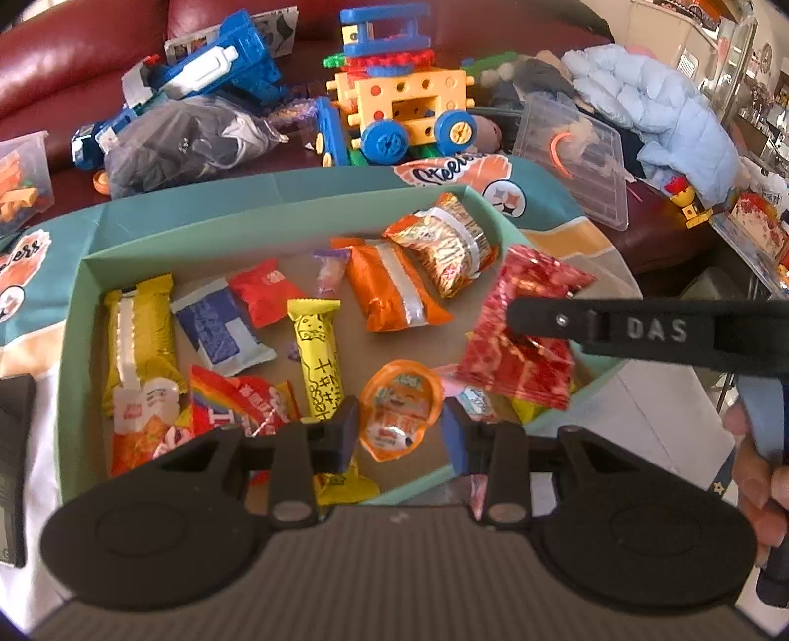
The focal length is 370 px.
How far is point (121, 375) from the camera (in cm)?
19.4
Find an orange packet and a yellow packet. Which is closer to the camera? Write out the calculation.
Orange packet: pixel (401, 401), depth ≈ 14.3 cm
Yellow packet: pixel (141, 343), depth ≈ 21.2 cm
Comparison: 14.3 < 21.2
Closer to the camera: orange packet
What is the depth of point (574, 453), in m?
0.079
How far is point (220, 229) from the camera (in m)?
0.266
